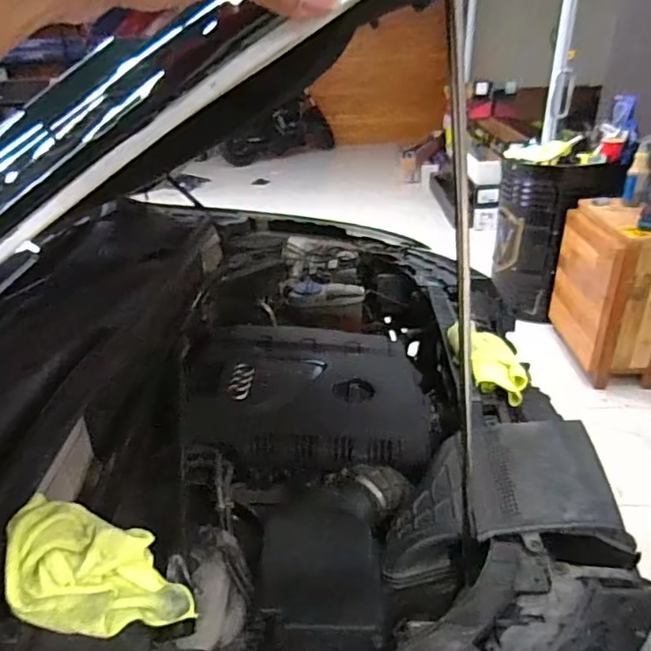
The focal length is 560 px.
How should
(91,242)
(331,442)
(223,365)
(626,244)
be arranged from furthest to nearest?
1. (626,244)
2. (91,242)
3. (223,365)
4. (331,442)

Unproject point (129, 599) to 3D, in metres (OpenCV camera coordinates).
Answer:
(-0.229, 0.319, 0.629)

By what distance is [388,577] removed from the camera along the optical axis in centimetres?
78.8

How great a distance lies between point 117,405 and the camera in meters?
0.951

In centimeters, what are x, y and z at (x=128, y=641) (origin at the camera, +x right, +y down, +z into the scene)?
(-21.5, 34.5, 58.8)

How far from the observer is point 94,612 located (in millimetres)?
595

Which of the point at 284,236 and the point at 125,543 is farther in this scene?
the point at 284,236

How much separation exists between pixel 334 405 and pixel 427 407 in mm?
190

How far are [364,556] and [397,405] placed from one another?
41.5cm

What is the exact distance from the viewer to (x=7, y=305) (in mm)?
1058

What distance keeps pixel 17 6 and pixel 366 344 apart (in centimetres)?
119.4

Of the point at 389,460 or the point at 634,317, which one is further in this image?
the point at 634,317

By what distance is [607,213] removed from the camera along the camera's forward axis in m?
2.589

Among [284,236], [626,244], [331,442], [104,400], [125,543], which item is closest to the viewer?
[125,543]

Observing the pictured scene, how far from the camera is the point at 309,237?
6.191ft

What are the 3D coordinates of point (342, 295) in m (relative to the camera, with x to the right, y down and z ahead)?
(0.046, -0.082, 1.574)

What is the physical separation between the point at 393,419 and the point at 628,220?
6.107 feet

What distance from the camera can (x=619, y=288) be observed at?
8.219 feet

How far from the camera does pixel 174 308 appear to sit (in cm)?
123.3

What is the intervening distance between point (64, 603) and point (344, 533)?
364 millimetres

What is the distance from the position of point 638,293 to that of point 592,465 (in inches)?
71.27

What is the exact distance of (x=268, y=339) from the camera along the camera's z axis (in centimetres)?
132.3
